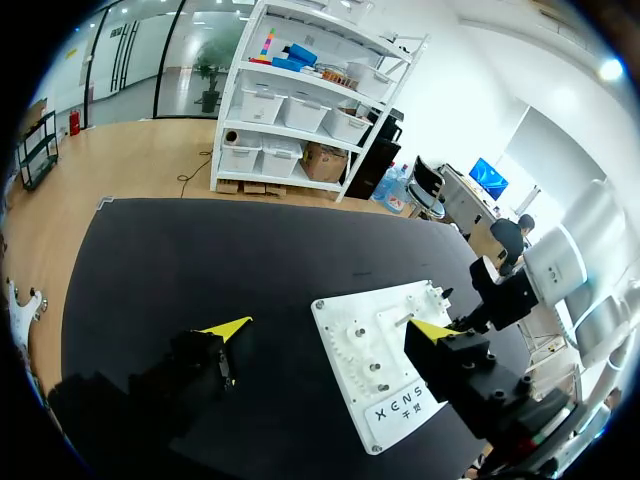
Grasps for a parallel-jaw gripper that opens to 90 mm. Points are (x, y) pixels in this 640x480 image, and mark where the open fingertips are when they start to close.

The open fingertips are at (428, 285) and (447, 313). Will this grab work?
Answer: Yes

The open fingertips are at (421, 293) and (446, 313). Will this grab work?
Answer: No

